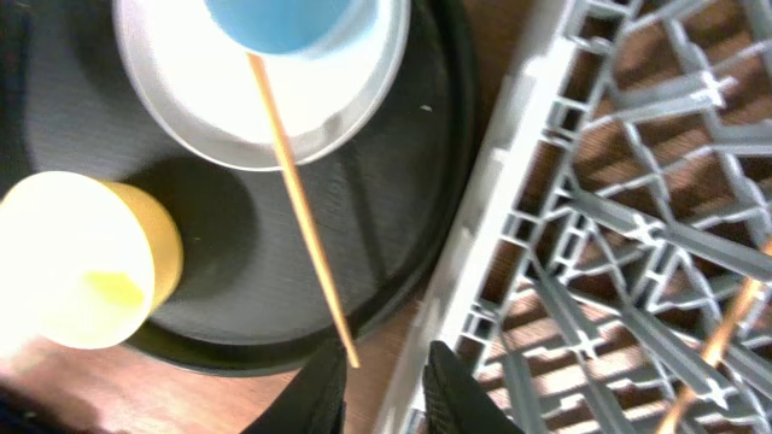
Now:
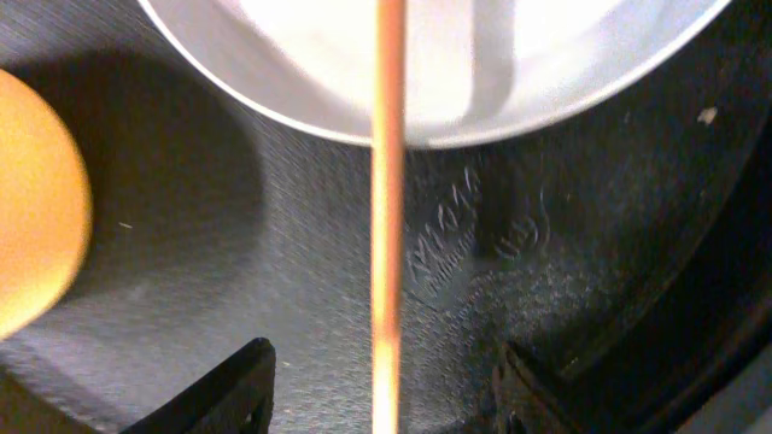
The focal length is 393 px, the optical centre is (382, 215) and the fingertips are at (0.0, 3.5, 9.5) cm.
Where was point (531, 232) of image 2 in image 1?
[371, 181]
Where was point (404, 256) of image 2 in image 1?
[320, 211]
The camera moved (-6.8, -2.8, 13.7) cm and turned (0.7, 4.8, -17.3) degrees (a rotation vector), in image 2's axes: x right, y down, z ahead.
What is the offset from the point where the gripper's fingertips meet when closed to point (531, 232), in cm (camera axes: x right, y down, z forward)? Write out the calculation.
Match in image 1: (371, 181)
Lens distortion: small
Without the rotation = (371, 181) rotated by (-0.7, -4.8, 17.3) degrees = (348, 179)
Parallax in x = 348 - 531 = -183 px
Pixels from centre = 348 - 382 = -34 px
Depth = (focal length × move right - pixels from centre × move ahead) / parallax = (393 × (-6.8) - (-34) × 13.7) / (-183) = (-2672.4 - (-465.8)) / (-183) = -2206.6 / (-183) = 12.1 cm
Right of the camera = (x - centre x) × depth / focal length = (531 - 382) × 12.1 / 393 = 4.6 cm
Down from the camera = (y - centre y) × depth / focal length = (232 - 215) × 12.1 / 393 = 0.5 cm
Offset = (right, down, depth) - fingertips = (4.6, 0.5, 12.1) - (0.0, 3.5, 9.5) = (4.6, -3.0, 2.6) cm
If I closed now, would that point be between the fingertips? no
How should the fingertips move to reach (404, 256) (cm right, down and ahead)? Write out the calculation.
Match in image 1: (320, 211)
Lens distortion: small
Without the rotation = (320, 211) rotated by (-0.7, -4.8, 17.3) degrees = (290, 192)
Parallax in x = 290 - 404 = -114 px
Pixels from centre = 290 - 382 = -92 px
Depth = (focal length × move right - pixels from centre × move ahead) / parallax = (393 × (-6.8) - (-92) × 13.7) / (-114) = (-2672.4 - (-1260.4)) / (-114) = -1412 / (-114) = 12.4 cm
Right of the camera = (x - centre x) × depth / focal length = (404 - 382) × 12.4 / 393 = 0.7 cm
Down from the camera = (y - centre y) × depth / focal length = (256 - 215) × 12.4 / 393 = 1.3 cm
Offset = (right, down, depth) - fingertips = (0.7, 1.3, 12.4) - (0.0, 3.5, 9.5) = (0.7, -2.2, 2.9) cm
If I closed now, would that point be between the fingertips? no
